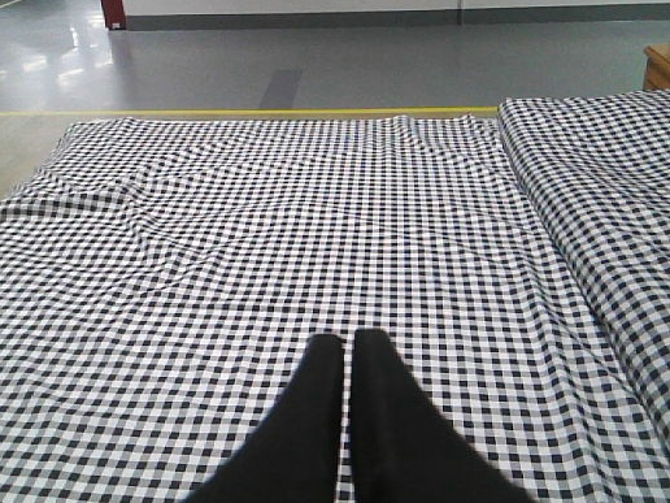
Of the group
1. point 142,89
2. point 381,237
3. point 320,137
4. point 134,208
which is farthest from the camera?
point 142,89

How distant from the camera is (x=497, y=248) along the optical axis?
3.244ft

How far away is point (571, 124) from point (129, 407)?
97.0 centimetres

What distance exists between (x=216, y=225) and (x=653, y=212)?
0.681 metres

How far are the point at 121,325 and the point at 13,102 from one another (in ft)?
9.950

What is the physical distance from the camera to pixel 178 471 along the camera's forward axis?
0.665 m

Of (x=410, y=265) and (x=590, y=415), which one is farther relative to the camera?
(x=410, y=265)

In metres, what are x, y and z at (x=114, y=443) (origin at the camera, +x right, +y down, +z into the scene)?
(-0.231, 0.201, 0.699)

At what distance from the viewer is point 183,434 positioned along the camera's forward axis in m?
0.703

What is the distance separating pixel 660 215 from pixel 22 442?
85.5 centimetres

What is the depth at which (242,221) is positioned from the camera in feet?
3.614

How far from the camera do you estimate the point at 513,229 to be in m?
1.037

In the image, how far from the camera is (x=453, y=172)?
1228 millimetres

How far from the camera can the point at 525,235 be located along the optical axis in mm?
1019

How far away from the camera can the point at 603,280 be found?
0.821 metres

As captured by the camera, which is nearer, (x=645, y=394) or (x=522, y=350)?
(x=645, y=394)

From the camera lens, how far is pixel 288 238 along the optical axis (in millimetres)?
1047

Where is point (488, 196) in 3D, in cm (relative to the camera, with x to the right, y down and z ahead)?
(27.4, -9.7, 113.5)

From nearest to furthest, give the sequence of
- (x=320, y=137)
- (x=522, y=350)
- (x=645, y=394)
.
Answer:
(x=645, y=394), (x=522, y=350), (x=320, y=137)

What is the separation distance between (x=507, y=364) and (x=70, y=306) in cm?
59.3

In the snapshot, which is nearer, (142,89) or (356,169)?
(356,169)

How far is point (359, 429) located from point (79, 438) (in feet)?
2.245

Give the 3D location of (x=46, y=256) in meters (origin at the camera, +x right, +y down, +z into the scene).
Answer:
(-0.455, 0.007, 1.032)
